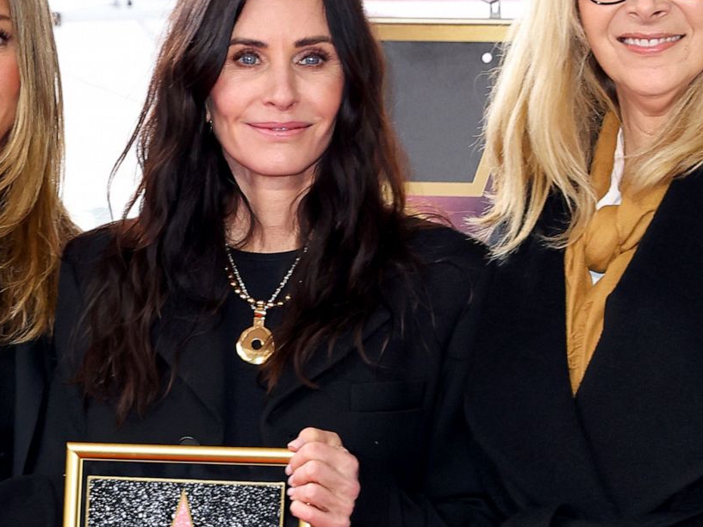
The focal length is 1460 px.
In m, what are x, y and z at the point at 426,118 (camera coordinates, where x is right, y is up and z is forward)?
(0.20, 0.39, 3.88)

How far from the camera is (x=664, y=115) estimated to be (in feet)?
9.48

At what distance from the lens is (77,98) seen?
13.3ft

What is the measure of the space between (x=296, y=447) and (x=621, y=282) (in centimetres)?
70

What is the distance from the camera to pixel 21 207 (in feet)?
9.90

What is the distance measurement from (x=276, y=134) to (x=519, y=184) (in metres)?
0.52

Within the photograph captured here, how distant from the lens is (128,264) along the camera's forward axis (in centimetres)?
294

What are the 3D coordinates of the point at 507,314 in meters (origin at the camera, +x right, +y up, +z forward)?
(0.30, -0.10, 2.84)

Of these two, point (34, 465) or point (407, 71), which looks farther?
point (407, 71)

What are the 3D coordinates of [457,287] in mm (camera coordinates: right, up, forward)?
(210, -47, 2920)

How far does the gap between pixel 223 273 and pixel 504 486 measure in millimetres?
703

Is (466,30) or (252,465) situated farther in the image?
(466,30)

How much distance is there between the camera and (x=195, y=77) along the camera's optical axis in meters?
2.92

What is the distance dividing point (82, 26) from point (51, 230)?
43.9 inches

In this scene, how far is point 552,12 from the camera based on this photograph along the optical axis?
9.60ft

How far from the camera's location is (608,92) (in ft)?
10.0

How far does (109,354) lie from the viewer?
2.80m

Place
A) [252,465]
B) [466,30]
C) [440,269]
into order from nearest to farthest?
[252,465], [440,269], [466,30]

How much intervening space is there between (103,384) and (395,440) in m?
0.57

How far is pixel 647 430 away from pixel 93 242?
1.19 m

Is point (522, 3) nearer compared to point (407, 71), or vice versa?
point (522, 3)

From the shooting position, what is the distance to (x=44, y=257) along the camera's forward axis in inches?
119

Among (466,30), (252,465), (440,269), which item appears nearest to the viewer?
(252,465)
